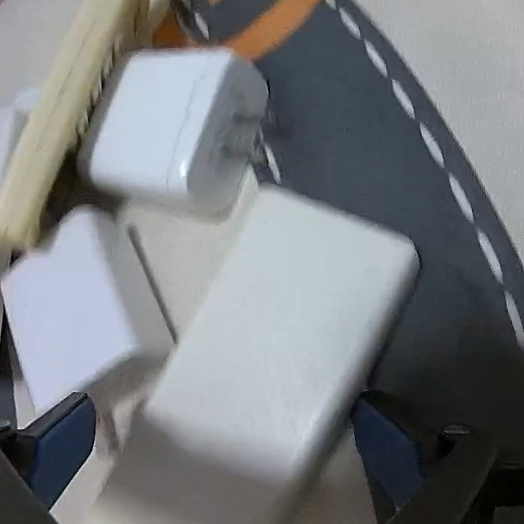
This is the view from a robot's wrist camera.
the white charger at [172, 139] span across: 5.2 cm
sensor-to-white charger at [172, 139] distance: 16.4 cm
